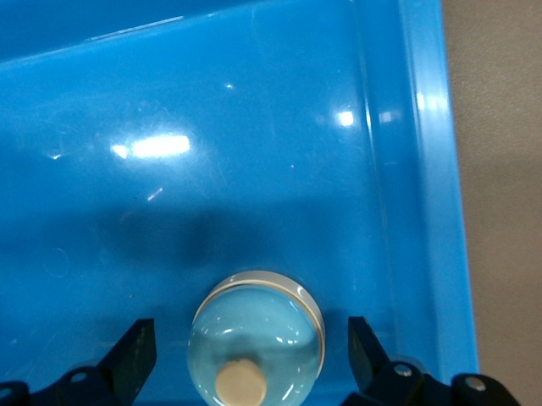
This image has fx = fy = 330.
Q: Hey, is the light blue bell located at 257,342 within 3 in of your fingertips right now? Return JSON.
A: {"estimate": true}
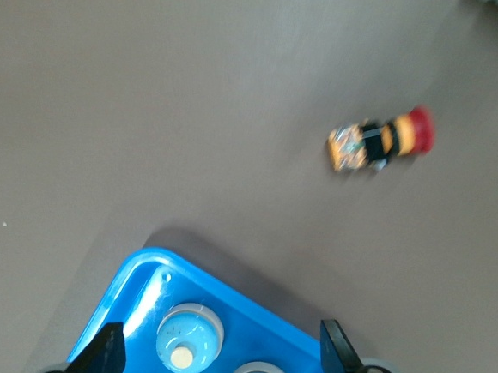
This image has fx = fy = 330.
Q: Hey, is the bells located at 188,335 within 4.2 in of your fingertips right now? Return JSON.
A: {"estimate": false}
